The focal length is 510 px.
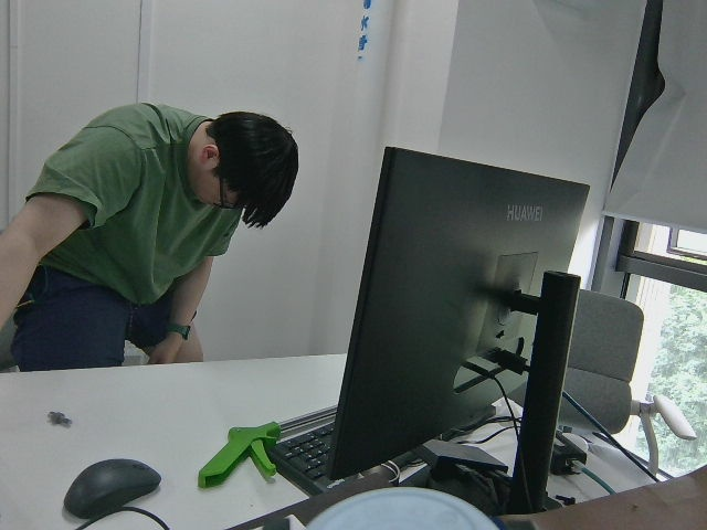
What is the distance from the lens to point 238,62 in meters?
2.113

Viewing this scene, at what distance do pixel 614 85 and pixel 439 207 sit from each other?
6.723ft

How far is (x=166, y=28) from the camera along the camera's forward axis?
1967 millimetres

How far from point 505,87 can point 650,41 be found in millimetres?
756

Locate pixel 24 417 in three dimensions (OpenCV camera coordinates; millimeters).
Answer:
(-498, 234, 768)

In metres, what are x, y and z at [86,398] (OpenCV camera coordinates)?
(-0.446, 0.224, 0.849)

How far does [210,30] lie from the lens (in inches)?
80.31

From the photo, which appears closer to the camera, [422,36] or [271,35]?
[422,36]

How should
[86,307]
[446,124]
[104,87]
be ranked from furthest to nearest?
[104,87] > [446,124] > [86,307]

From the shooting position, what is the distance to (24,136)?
72.63 inches

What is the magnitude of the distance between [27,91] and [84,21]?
0.326 meters

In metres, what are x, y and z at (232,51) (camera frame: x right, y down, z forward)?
(-0.501, -0.870, 2.093)

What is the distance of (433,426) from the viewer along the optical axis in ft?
1.927

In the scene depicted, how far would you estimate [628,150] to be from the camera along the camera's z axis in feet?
7.036

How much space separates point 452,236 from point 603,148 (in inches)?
78.06

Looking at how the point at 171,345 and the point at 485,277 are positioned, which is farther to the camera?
the point at 171,345

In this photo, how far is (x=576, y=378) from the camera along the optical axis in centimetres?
157.2

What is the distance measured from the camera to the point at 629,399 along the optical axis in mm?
1511

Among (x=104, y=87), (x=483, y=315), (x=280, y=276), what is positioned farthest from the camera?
(x=280, y=276)

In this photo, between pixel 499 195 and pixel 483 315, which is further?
pixel 483 315

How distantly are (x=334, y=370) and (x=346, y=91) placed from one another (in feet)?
5.173

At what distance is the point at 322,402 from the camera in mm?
935

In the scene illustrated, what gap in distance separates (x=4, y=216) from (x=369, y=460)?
1917mm
